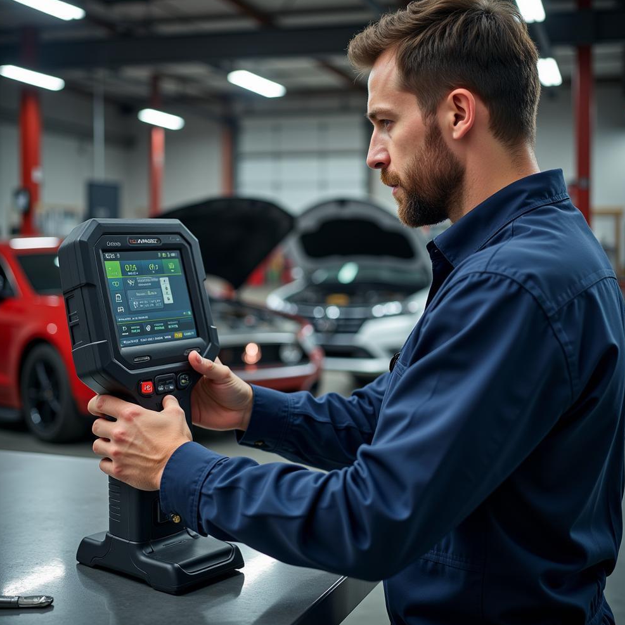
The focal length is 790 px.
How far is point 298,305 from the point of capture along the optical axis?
23.2 feet

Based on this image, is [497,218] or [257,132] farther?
[257,132]

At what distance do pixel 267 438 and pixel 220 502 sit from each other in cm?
41

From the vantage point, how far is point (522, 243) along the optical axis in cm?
102

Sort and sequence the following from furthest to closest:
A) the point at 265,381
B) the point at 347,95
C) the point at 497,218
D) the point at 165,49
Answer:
the point at 347,95 → the point at 165,49 → the point at 265,381 → the point at 497,218

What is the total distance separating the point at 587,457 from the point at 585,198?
34.2 ft

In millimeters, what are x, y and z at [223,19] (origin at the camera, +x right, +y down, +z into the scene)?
(-1515, -4986, 13480)

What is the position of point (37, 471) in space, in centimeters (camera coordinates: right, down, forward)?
(-61, 35, 175)

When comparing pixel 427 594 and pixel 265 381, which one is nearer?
pixel 427 594

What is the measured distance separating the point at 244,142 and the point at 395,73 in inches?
810

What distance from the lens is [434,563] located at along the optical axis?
1.06 m

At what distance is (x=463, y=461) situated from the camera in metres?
0.92

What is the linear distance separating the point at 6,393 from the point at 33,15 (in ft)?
30.2

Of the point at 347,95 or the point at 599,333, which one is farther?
the point at 347,95

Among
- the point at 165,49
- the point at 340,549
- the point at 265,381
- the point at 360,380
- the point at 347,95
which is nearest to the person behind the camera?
the point at 340,549

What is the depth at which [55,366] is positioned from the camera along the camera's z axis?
193 inches

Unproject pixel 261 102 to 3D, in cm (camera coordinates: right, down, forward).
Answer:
(-133, -549, 2074)

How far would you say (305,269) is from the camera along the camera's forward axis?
302 inches

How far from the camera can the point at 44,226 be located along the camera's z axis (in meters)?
15.1

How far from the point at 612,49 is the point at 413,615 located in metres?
14.9

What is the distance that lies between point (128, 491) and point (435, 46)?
78 centimetres

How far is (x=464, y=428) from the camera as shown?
0.91 m

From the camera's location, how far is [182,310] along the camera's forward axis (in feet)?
4.23
